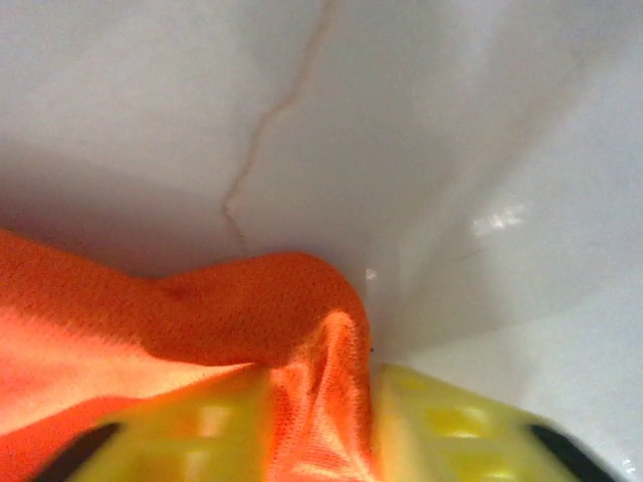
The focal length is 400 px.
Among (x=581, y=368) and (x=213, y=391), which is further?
(x=581, y=368)

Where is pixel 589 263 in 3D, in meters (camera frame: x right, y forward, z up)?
(0.056, 0.081, -0.005)

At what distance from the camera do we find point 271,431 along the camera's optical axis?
8.7 centimetres

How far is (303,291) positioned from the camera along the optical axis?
0.08 metres

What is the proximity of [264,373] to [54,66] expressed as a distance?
70 mm

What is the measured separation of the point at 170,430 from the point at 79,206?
49 millimetres

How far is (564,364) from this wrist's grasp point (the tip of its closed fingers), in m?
0.06

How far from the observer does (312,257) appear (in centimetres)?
8.4

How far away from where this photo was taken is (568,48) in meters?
0.06

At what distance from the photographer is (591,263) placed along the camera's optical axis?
0.267 feet

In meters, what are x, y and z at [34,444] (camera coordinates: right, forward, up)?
(-0.072, 0.099, -0.051)

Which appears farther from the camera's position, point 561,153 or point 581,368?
point 581,368

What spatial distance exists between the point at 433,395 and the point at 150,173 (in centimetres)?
7.0

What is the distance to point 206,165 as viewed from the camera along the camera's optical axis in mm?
76

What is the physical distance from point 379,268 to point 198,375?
0.04 m

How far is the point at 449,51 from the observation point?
0.06 meters

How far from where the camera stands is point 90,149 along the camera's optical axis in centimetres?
7.6

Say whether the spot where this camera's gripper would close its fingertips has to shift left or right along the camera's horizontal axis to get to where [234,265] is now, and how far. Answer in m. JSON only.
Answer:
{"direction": "left", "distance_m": 0.019}

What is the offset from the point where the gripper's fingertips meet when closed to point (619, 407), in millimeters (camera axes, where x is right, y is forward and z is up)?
(77, 8, -10)

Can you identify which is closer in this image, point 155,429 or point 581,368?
point 155,429

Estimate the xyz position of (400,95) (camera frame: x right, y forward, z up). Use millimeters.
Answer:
(14, 68, 25)

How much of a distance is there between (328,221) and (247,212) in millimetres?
16

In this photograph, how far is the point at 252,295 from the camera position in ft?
0.27
